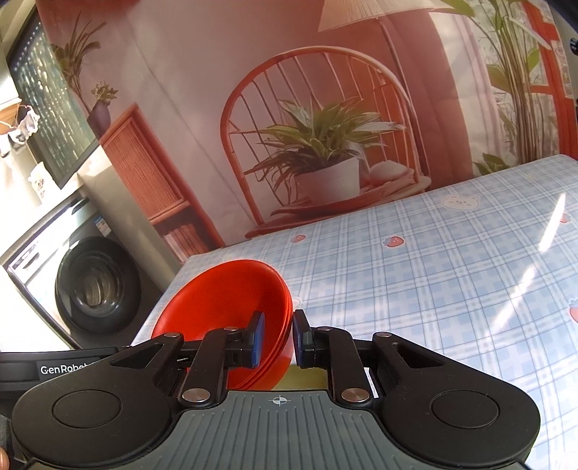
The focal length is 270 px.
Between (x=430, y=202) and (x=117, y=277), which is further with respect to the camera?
(x=117, y=277)

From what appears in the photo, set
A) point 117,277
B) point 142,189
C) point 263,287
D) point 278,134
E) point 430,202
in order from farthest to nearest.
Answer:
1. point 117,277
2. point 142,189
3. point 278,134
4. point 430,202
5. point 263,287

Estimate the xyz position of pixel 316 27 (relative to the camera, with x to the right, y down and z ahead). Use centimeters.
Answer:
(7.3, -41.3, 36.5)

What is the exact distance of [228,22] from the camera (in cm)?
38.0

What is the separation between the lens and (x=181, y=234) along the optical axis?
729 millimetres

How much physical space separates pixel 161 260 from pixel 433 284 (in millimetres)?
1378

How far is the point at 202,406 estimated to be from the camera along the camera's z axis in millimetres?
53

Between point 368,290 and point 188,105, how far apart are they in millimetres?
516

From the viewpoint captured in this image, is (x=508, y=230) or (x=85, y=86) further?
(x=85, y=86)

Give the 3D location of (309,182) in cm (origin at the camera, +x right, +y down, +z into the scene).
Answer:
(7.3, -15.1, 57.4)

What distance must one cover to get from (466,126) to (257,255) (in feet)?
1.71

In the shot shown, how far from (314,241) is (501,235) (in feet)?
0.99

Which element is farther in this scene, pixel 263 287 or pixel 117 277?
pixel 117 277

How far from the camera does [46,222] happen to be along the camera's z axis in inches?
36.59

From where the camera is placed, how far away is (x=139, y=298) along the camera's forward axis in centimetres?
130.1

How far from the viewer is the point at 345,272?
35.9cm

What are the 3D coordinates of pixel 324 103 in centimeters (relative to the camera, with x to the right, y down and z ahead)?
(9.3, -28.6, 46.2)

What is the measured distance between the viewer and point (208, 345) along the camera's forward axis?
8.4 centimetres

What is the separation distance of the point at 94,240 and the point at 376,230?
129.8cm

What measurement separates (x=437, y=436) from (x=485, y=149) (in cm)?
63.9

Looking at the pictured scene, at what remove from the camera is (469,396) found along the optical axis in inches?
1.82

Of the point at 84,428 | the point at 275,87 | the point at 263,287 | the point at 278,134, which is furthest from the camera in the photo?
the point at 278,134

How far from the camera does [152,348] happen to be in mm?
81
